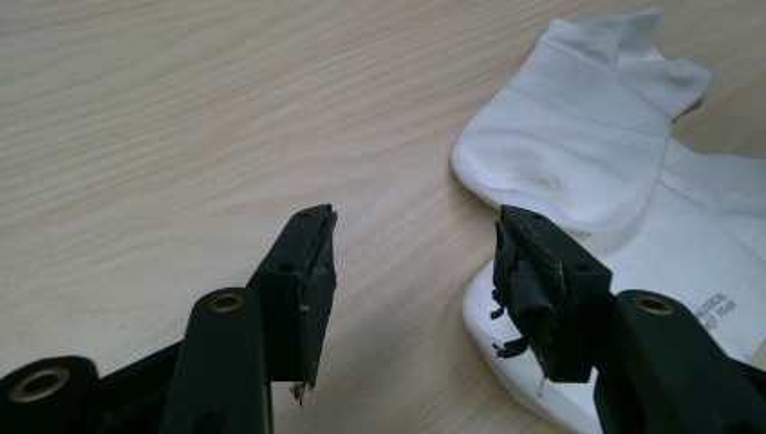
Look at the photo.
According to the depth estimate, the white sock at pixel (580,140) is 0.18m from the camera.
